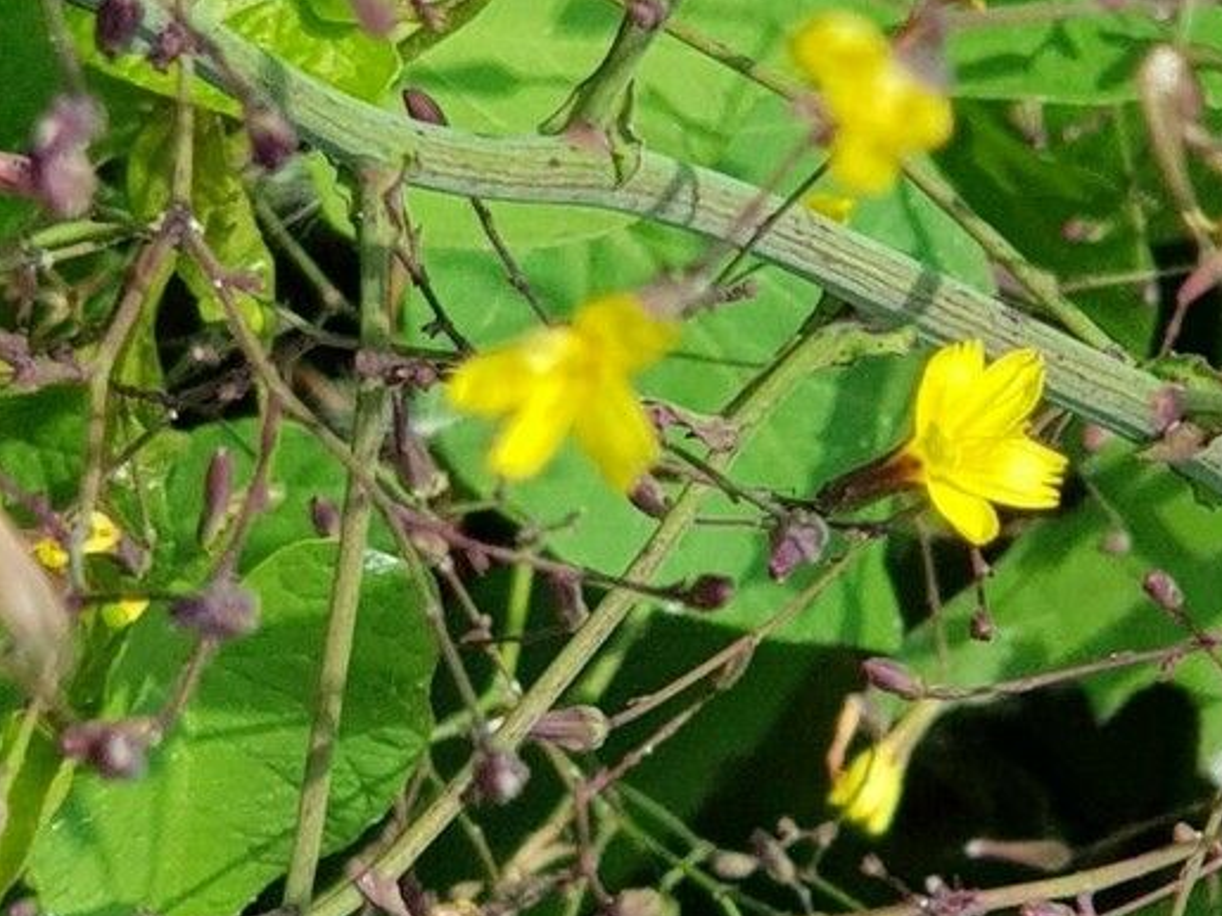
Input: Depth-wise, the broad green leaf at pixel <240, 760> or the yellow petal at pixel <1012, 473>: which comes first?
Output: the yellow petal
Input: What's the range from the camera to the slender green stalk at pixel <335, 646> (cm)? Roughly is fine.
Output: 24 cm
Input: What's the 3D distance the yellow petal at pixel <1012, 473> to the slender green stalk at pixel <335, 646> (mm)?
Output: 61 mm
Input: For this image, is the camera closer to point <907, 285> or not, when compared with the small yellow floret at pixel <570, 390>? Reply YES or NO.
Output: NO
